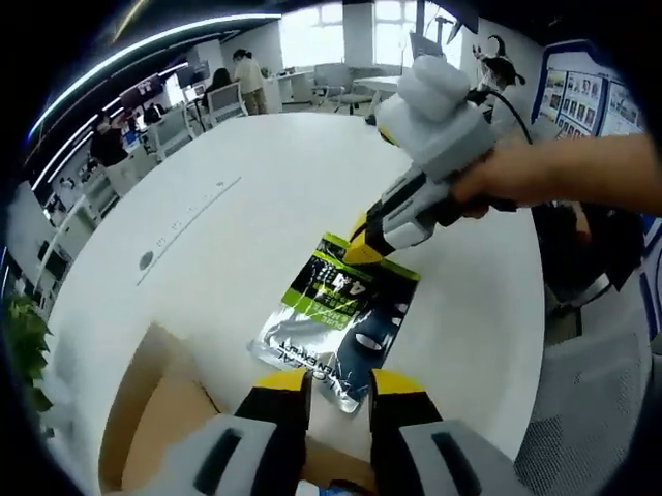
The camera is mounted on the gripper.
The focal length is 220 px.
* **range the surface at 269,309 to the surface at 408,338:** 14.4 cm
* **more distant of the surface at 505,152 / the surface at 269,309:** the surface at 269,309
* **depth reading for the surface at 408,338:** 19.7 cm
* **Euclidean the surface at 362,366–the surface at 322,443:** 8.2 cm
* **the surface at 322,443 distance from viewpoint:** 14.3 cm
